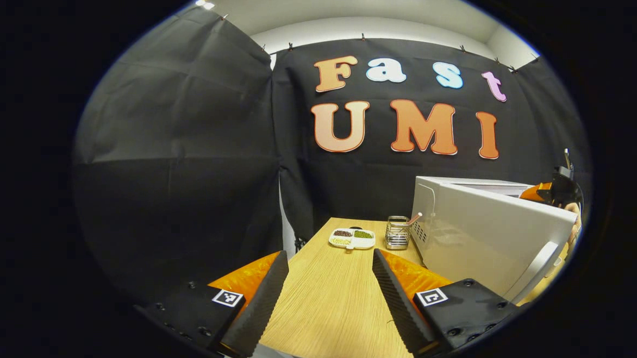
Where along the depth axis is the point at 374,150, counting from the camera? 856 mm
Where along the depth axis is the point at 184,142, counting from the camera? 467 mm
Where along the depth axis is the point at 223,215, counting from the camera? 633 mm
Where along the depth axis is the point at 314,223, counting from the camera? 1122 mm
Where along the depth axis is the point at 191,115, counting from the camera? 483 mm
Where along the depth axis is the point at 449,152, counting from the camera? 717 mm
